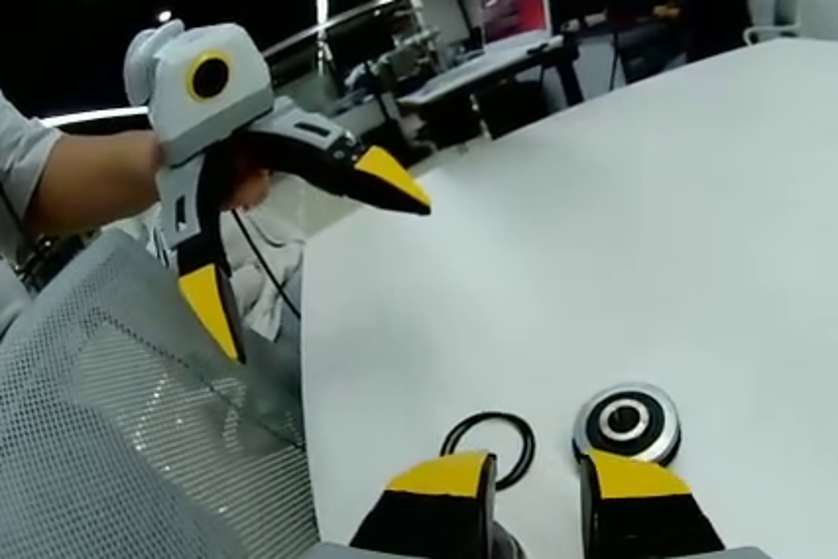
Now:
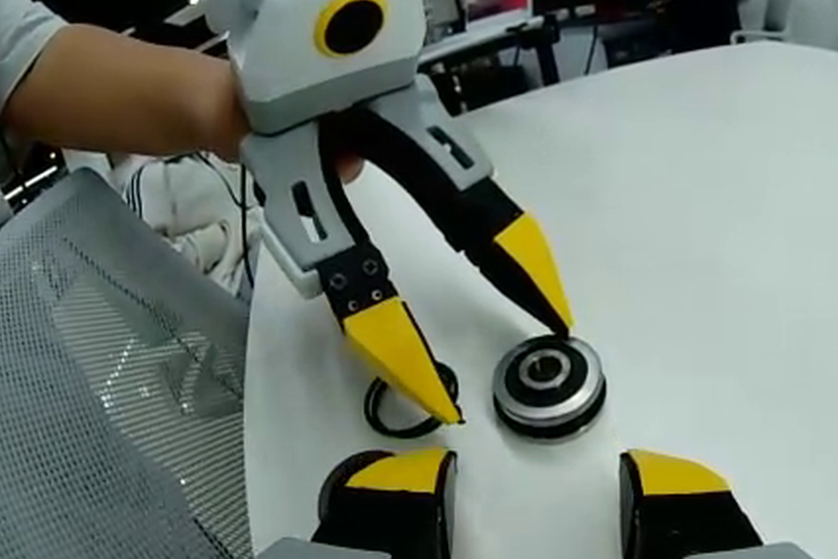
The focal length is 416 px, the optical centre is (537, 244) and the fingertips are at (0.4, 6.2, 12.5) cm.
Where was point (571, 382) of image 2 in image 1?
[650, 432]
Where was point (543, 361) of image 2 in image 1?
[621, 411]
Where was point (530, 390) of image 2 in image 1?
[611, 441]
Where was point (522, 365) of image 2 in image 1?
[601, 416]
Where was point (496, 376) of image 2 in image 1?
[576, 427]
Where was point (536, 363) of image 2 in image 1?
[614, 413]
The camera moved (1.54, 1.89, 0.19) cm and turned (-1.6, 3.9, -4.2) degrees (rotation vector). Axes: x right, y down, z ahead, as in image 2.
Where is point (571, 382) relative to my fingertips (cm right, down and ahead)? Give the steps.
In image 1: (650, 432)
Lens distortion: too large to triangulate
Depth: about 14.4 cm
Right of the camera: about 1.2 cm
Down from the camera: about 5.0 cm
Offset = (right, down, depth) - fingertips = (1.2, 5.0, 14.4) - (0.4, 6.2, 12.5) = (0.8, -1.2, 1.9) cm
Between the fingers? no
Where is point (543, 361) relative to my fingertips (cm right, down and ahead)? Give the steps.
In image 1: (621, 411)
Lens distortion: too large to triangulate
Depth: about 15.4 cm
Right of the camera = (x - centre x) * depth / focal length = (543 - 537) * 15.4 / 416 = 0.2 cm
Down from the camera = (y - centre y) * depth / focal length = (361 - 244) * 15.4 / 416 = 4.3 cm
Offset = (right, down, depth) - fingertips = (0.2, 4.3, 15.4) - (0.4, 6.2, 12.5) = (-0.2, -1.9, 2.9) cm
Between the fingers? no
